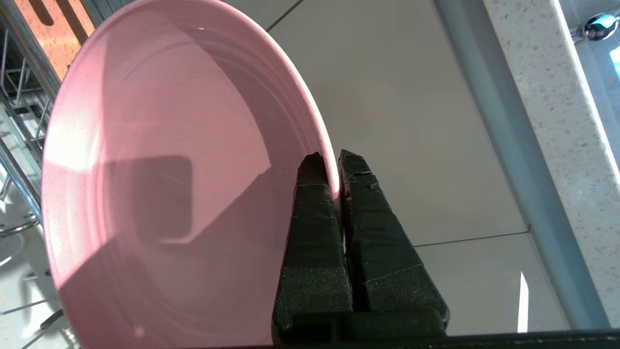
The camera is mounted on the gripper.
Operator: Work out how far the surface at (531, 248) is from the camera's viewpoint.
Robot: 30.4 centimetres
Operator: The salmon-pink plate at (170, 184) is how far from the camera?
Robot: 18.9 centimetres
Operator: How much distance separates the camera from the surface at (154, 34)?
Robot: 15.8 centimetres
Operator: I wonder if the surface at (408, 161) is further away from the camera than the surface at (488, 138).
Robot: Yes
